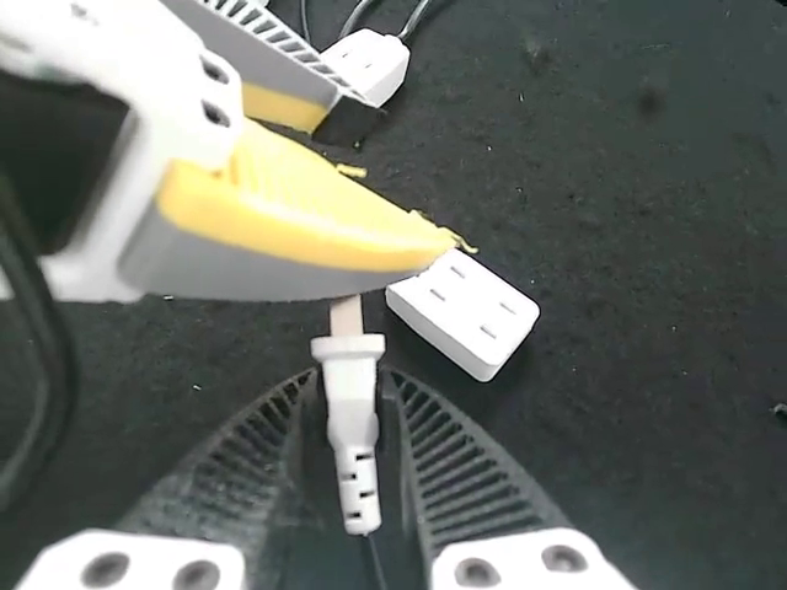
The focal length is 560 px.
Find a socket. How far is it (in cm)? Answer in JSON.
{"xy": [466, 314], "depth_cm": 18.6}
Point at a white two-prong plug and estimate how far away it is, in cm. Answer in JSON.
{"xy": [349, 417], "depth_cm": 11.7}
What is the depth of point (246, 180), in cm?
7.5
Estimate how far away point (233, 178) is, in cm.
7.2
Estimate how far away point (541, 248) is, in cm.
22.1
